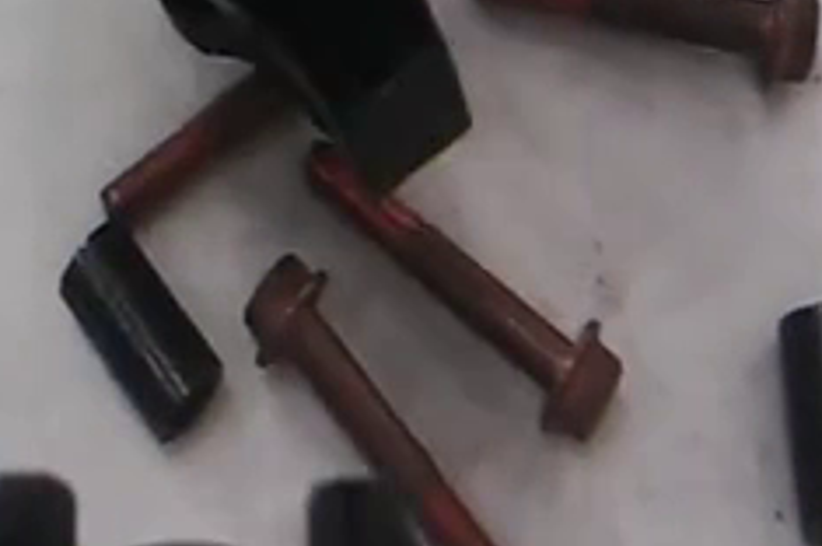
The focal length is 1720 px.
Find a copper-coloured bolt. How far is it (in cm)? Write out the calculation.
Position in the image: (778, 33)
Edges: (512, 5), (815, 31)
Size in the image = √((815 − 512)² + (31 − 5)²) = 304 px
Actual size ≈ 5.5 cm
Distance from the camera = focal length × actual size / size in the image = 1720 × 5.5 / 304 = 31.1 cm
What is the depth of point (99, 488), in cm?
31.0
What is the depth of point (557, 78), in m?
0.33
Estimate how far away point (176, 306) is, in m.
0.31
